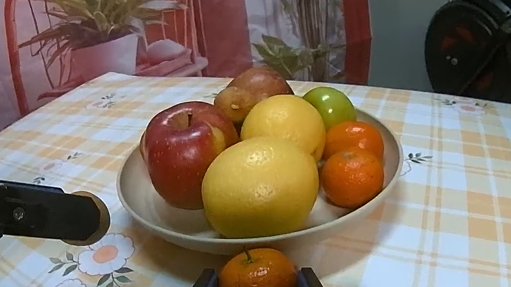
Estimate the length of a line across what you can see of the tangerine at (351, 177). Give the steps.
Physical size ≈ 3.8 cm
Edge pixels: (324, 191), (381, 163)
Size in pixels = √((381 - 324)² + (191 - 163)²) = 64 px
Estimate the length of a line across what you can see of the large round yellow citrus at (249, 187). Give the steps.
Physical size ≈ 6.0 cm
Edge pixels: (201, 194), (318, 179)
Size in pixels = √((318 - 201)² + (194 - 179)²) = 118 px
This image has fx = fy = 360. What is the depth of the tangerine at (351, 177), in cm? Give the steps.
Distance from the camera = focal length · physical size / size in pixels = 360 · 3.8 / 64 = 21.4 cm
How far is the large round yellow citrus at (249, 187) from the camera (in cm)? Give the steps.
Distance from the camera = focal length · physical size / size in pixels = 360 · 6.0 / 118 = 18.3 cm
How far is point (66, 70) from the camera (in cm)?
62.3
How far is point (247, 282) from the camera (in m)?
0.133
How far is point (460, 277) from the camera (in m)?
0.163
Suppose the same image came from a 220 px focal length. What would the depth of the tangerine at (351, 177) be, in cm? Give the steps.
Distance from the camera = focal length · physical size / size in pixels = 220 · 3.8 / 64 = 13.1 cm
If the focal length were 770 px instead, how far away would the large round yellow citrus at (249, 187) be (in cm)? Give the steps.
Distance from the camera = focal length · physical size / size in pixels = 770 · 6.0 / 118 = 39.2 cm
